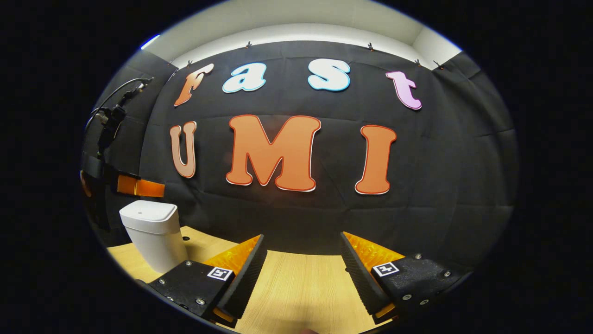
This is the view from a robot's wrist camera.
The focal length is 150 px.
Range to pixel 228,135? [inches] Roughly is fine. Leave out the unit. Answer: 22
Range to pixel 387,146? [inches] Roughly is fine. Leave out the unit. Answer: 19
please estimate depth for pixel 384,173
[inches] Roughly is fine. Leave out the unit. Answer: 19
